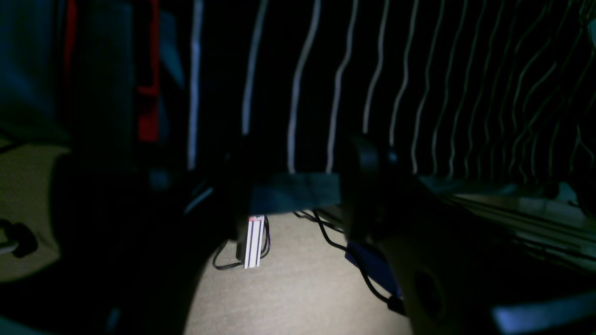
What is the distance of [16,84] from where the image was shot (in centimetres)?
7.9

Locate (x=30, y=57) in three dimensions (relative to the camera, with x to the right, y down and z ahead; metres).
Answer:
(-0.086, -0.036, 0.078)

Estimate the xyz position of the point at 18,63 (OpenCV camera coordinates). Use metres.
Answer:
(-0.089, -0.034, 0.077)

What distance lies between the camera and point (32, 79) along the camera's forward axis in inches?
3.14

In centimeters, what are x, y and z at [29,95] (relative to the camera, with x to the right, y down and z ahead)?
(-9.0, -2.4, 8.1)

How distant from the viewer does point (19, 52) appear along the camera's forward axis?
76 mm

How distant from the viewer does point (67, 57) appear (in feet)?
0.27

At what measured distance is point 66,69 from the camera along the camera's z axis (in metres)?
0.08

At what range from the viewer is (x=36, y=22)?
0.249ft

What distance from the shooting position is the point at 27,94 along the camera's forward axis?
81 millimetres

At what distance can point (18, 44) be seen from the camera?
0.08m

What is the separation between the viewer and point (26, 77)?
79 millimetres
